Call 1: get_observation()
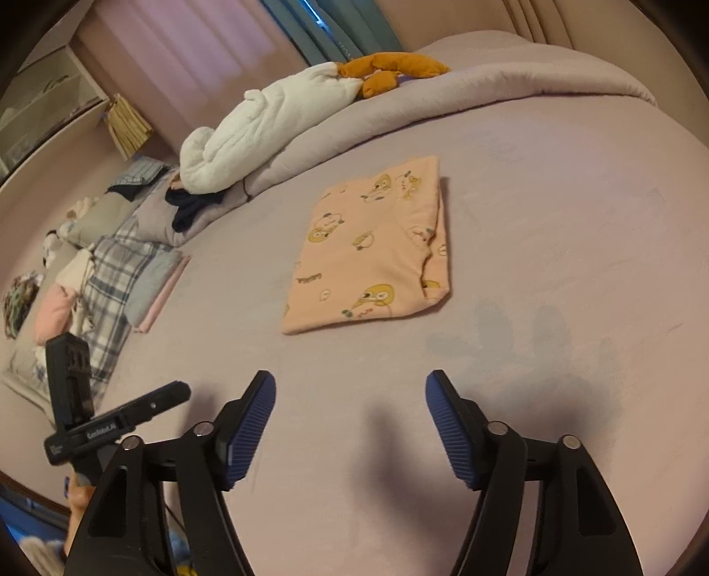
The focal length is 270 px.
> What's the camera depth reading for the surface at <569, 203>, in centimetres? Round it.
18 cm
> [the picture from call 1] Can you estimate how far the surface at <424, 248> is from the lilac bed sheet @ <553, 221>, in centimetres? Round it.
12 cm
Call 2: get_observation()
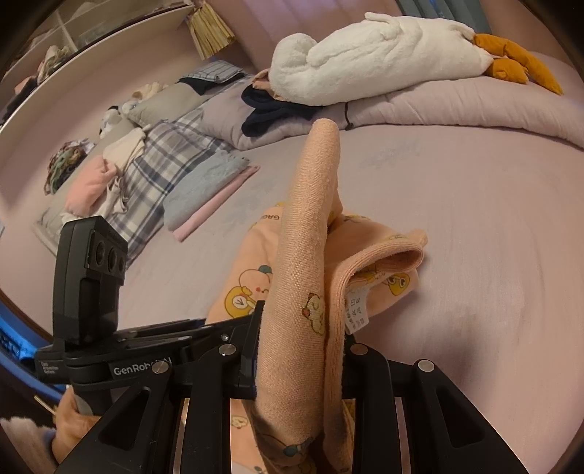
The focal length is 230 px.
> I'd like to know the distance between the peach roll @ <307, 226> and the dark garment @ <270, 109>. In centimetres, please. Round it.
54 cm
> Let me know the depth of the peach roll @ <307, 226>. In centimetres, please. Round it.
8 cm
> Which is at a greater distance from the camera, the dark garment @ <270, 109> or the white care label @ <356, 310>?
the dark garment
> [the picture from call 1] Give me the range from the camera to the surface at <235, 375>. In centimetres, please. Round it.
27 cm
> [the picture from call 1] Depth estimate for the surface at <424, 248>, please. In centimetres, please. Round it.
21 cm
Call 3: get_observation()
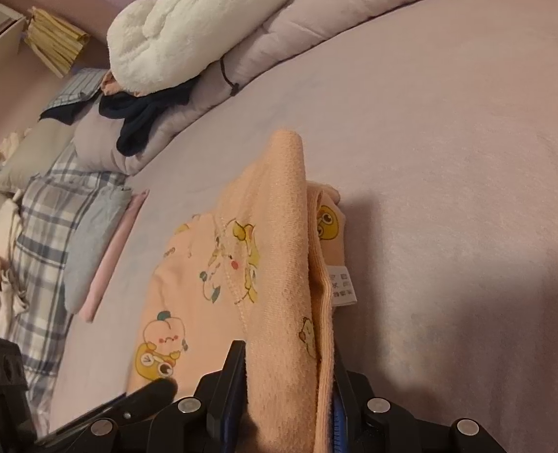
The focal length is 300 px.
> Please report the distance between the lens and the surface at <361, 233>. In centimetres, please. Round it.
14 cm
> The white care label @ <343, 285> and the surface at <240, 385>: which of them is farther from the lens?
the white care label @ <343, 285>
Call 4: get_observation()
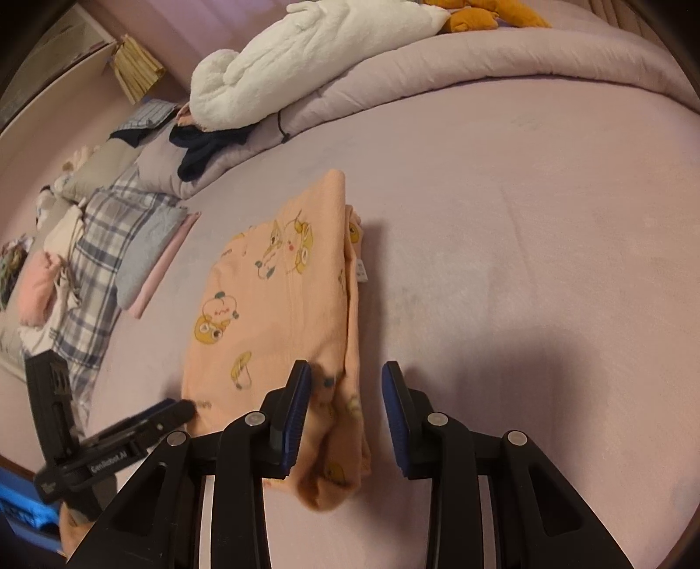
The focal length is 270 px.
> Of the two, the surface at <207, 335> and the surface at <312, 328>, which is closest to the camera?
the surface at <312, 328>
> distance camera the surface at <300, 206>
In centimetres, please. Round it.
16 cm
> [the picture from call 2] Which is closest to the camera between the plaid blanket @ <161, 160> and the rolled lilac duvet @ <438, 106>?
the rolled lilac duvet
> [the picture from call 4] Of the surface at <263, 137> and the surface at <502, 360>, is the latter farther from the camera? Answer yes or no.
no
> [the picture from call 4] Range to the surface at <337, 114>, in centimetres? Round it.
36 cm
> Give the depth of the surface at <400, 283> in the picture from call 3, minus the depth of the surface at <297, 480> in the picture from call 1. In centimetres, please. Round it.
-6 cm
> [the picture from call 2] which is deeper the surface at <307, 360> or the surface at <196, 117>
the surface at <196, 117>
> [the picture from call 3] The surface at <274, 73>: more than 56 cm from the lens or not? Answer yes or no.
no
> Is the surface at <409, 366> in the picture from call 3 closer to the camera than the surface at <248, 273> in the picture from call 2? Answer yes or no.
yes
